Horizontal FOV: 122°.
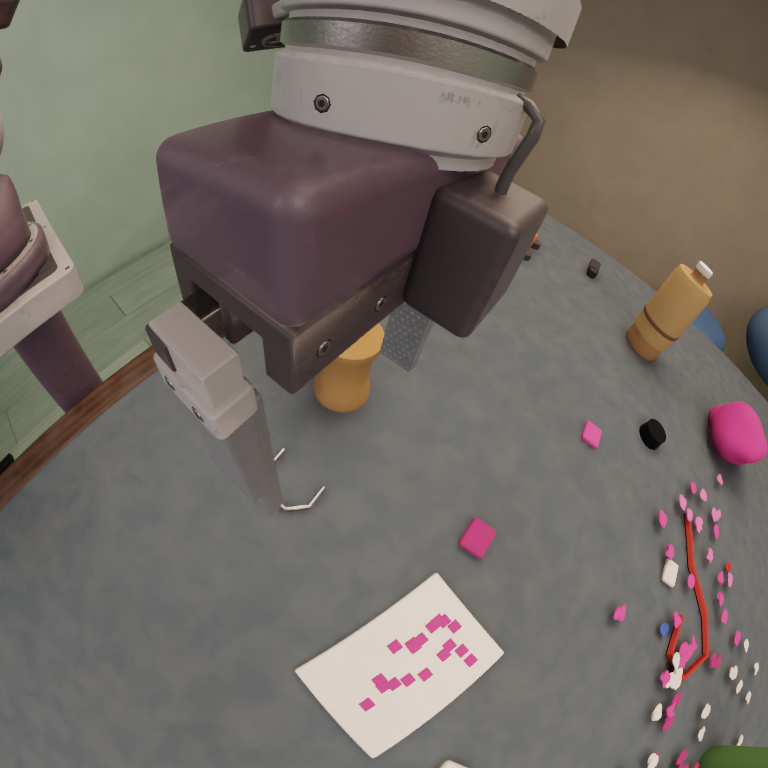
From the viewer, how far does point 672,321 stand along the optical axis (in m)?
0.621

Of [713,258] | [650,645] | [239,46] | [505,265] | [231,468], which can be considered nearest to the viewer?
[505,265]

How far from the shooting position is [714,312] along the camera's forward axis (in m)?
1.685

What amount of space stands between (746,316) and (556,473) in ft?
8.130

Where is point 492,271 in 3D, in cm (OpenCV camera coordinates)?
(2.4, -2.5, 7.4)

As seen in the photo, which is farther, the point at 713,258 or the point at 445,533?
the point at 713,258

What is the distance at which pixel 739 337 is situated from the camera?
5.313 feet

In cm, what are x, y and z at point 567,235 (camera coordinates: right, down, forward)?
(62.8, -50.8, 105.2)

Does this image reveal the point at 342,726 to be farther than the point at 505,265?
Yes

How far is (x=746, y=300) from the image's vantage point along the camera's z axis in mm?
1467

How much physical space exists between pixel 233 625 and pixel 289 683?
0.088 m

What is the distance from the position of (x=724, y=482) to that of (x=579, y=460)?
19.83 inches

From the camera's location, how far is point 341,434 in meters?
0.470

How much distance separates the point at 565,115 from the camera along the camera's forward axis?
1.609 m

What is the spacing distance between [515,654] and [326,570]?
258 millimetres

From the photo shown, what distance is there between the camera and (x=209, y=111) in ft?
4.494

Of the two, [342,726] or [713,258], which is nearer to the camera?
[342,726]

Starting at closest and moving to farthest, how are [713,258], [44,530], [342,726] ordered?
[342,726] < [44,530] < [713,258]

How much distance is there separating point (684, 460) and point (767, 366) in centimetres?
162.2

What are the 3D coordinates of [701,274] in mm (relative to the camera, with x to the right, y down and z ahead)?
(692, -239, 543)

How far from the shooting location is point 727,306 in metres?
1.593

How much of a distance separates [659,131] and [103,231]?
123.39 inches

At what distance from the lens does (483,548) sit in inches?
15.85
